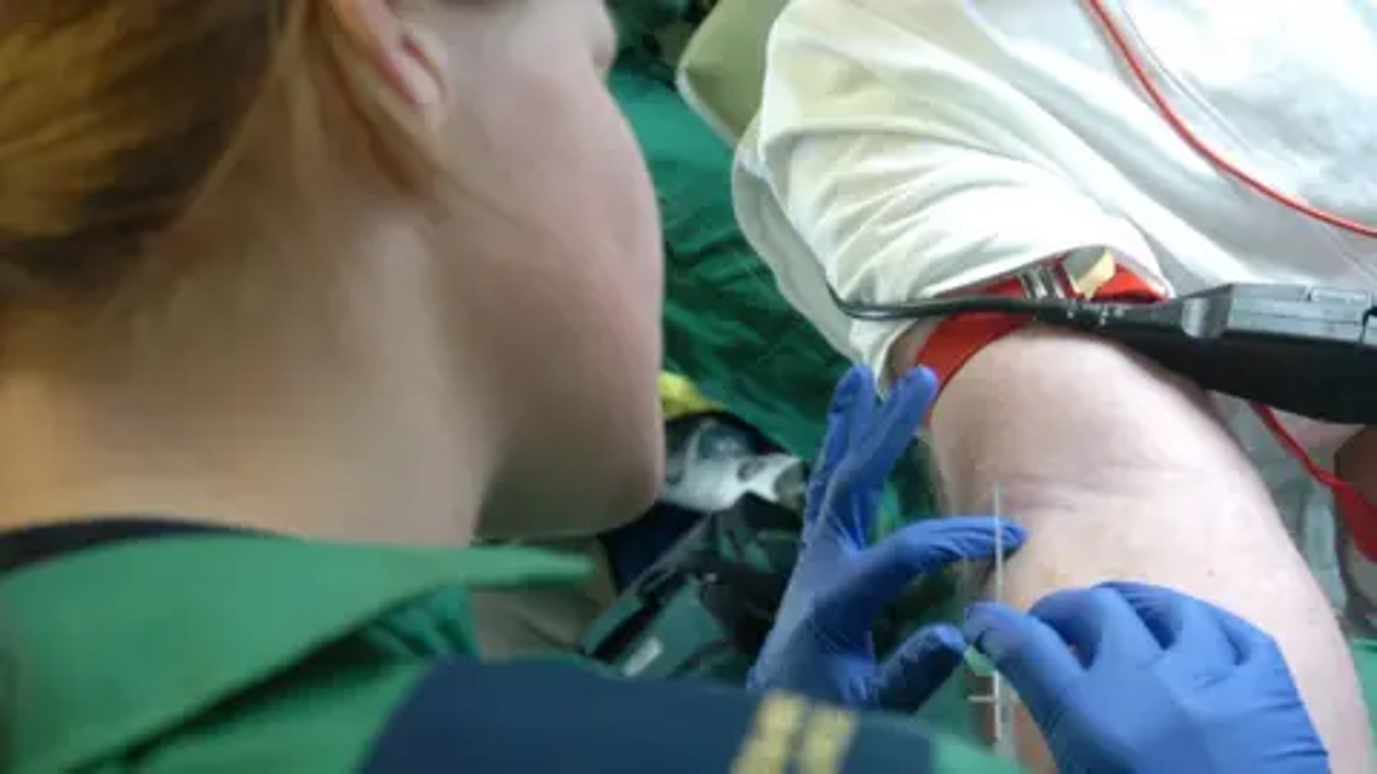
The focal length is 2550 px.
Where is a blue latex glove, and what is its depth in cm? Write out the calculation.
Location: (864, 571)
Endpoints: (847, 706), (905, 376)
Apparent size = √((905 - 847)² + (706 - 376)²) = 335 px
True size ≈ 15.1 cm
Depth = focal length × true size / apparent size = 2550 × 15.1 / 335 = 114.9 cm
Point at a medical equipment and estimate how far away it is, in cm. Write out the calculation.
Location: (982, 669)
Endpoints: (994, 485), (999, 755)
Apparent size = √((999 - 994)² + (755 - 485)²) = 270 px
True size ≈ 11.4 cm
Depth = focal length × true size / apparent size = 2550 × 11.4 / 270 = 107.7 cm
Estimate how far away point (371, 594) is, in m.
0.79
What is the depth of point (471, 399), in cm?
91.7
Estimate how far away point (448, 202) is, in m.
0.89
